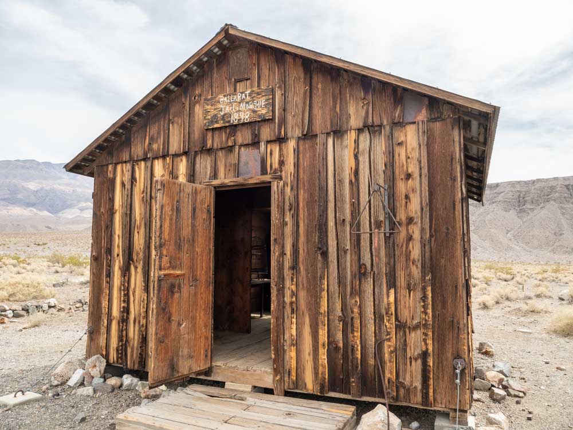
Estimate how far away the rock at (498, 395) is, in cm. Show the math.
Edges: (489, 394), (506, 394)
Actual size ~ 25.8 cm
Apparent size = 506 - 489 = 17 px
Focal length ~ 420 px
Distance = focal length * actual size / apparent size = 420 * 25.8 / 17 = 637.4 cm
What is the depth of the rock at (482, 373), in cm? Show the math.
Edges: (475, 368), (491, 370)
Actual size ~ 27.3 cm
Apparent size = sqrt((491 - 475)**2 + (370 - 368)**2) = 16 px
Distance = focal length * actual size / apparent size = 420 * 27.3 / 16 = 716.6 cm
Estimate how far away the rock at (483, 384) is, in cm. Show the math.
Edges: (473, 381), (491, 387)
Actual size ~ 28.2 cm
Apparent size = sqrt((491 - 473)**2 + (387 - 381)**2) = 19 px
Distance = focal length * actual size / apparent size = 420 * 28.2 / 19 = 623.4 cm
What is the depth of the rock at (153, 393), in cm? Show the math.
Edges: (141, 395), (163, 392)
Actual size ~ 30.8 cm
Apparent size = sqrt((163 - 141)**2 + (395 - 392)**2) = 22 px
Distance = focal length * actual size / apparent size = 420 * 30.8 / 22 = 588.0 cm
